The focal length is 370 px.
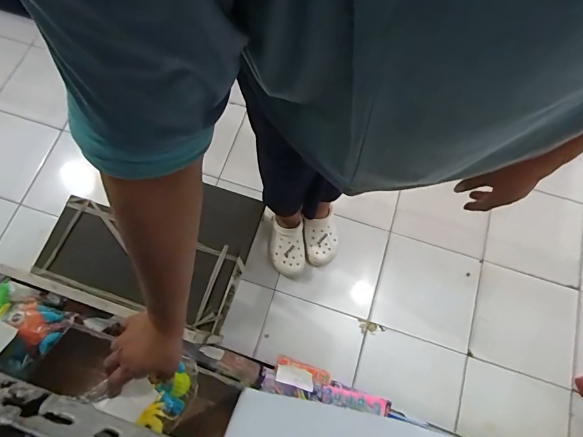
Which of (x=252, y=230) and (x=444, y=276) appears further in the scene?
(x=444, y=276)

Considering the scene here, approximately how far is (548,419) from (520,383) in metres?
0.108

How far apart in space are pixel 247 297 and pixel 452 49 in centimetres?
98.3

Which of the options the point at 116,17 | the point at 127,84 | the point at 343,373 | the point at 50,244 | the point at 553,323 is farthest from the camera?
the point at 553,323

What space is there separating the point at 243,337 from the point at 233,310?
0.084 m

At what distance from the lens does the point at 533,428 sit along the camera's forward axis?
1039mm

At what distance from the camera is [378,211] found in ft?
3.948

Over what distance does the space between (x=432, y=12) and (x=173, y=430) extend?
1.804ft

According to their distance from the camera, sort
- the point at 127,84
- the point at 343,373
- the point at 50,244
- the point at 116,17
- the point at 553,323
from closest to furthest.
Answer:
the point at 116,17 < the point at 127,84 < the point at 50,244 < the point at 343,373 < the point at 553,323

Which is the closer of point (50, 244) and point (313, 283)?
point (50, 244)

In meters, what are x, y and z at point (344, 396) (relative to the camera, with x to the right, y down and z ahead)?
(0.109, 0.370, 0.769)

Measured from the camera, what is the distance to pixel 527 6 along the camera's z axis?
0.491 ft

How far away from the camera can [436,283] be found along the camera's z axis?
1171 mm

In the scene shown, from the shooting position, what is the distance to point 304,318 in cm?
111.9

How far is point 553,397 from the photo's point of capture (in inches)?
42.44

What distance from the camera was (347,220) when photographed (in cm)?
117.1

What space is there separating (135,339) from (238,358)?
52.6cm

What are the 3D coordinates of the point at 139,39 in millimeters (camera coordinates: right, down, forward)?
(-74, -87, 175)

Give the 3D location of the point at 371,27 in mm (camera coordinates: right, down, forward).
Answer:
(41, -98, 192)

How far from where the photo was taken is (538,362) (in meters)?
1.119

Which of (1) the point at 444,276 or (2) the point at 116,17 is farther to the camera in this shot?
(1) the point at 444,276

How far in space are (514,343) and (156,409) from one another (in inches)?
43.03

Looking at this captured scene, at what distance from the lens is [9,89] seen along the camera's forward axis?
128.8 cm
